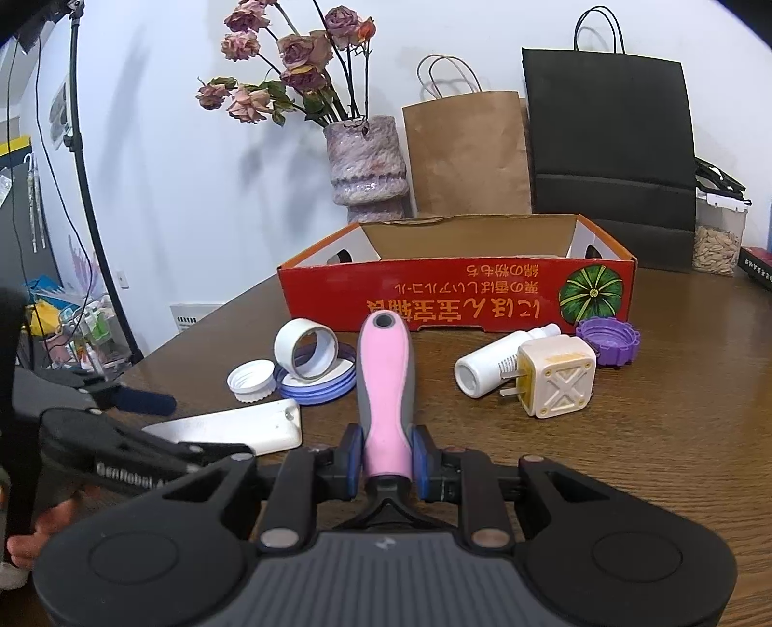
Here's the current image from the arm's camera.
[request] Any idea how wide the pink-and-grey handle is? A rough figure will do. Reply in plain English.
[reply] Roughly 25 millimetres.
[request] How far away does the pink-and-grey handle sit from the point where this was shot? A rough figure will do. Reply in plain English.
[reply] Looks like 163 millimetres.
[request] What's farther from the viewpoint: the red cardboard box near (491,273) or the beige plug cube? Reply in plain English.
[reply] The red cardboard box is more distant.
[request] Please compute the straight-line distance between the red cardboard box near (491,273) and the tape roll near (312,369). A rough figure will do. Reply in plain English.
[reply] Around 162 millimetres.
